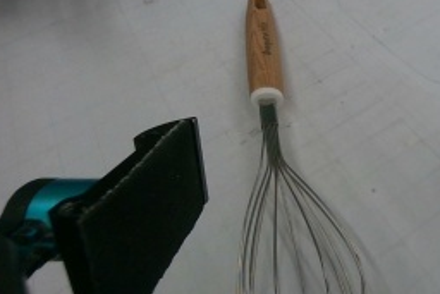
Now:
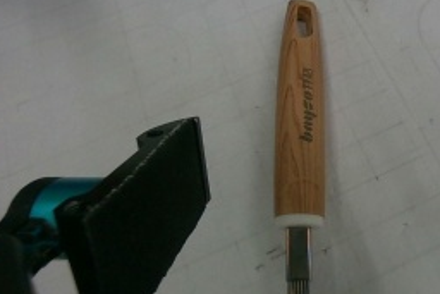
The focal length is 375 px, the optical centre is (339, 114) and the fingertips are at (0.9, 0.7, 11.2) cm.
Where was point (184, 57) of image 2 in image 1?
[178, 40]
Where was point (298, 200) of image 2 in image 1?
[264, 82]
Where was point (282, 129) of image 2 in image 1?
[250, 51]
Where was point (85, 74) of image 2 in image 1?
[105, 61]
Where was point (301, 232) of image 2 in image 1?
[269, 106]
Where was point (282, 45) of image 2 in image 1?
[246, 18]
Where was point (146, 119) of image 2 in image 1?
[154, 77]
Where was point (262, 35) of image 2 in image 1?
[232, 21]
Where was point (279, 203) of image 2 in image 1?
[252, 86]
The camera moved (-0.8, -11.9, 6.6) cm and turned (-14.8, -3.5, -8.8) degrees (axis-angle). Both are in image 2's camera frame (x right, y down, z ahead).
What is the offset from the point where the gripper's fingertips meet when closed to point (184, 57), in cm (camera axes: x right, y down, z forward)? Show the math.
Same point in image 1: (178, 40)
Lens distortion: small
Without the rotation = (178, 40) rotated by (14.8, 3.5, 8.8) degrees = (212, -90)
Parallax in y = -90 − 57 = -147 px
Pixels from centre = -90 − 114 = -204 px
Depth = (focal length × move down − pixels from centre × move ahead) / parallax = (375 × (-11.9) − (-204) × 6.6) / (-147) = (-4462.5 − (-1346.4)) / (-147) = -3116.1 / (-147) = 21.2 cm
Right of the camera = (x − centre x) × depth / focal length = (184 − 339) × 21.2 / 375 = -8.8 cm
Down from the camera = (y − centre y) × depth / focal length = (57 − 114) × 21.2 / 375 = -3.2 cm
Offset = (right, down, depth) − fingertips = (-8.8, -3.2, 21.2) − (0.9, 0.7, 11.2) = (-9.7, -3.9, 10.0) cm
Is that point where the fingertips would close? no
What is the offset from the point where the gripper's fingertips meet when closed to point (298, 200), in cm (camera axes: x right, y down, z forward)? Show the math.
Same point in image 1: (264, 82)
Lens distortion: small
Without the rotation = (264, 82) rotated by (14.8, 3.5, 8.8) degrees = (298, -29)
Parallax in y = -29 − 200 = -229 px
Pixels from centre = -29 − 114 = -143 px
Depth = (focal length × move down − pixels from centre × move ahead) / parallax = (375 × (-11.9) − (-143) × 6.6) / (-229) = (-4462.5 − (-943.8)) / (-229) = -3518.7 / (-229) = 15.4 cm
Right of the camera = (x − centre x) × depth / focal length = (298 − 339) × 15.4 / 375 = -1.7 cm
Down from the camera = (y − centre y) × depth / focal length = (200 − 114) × 15.4 / 375 = 3.5 cm
Offset = (right, down, depth) − fingertips = (-1.7, 3.5, 15.4) − (0.9, 0.7, 11.2) = (-2.6, 2.8, 4.2) cm
Is that point where the fingertips would close? no
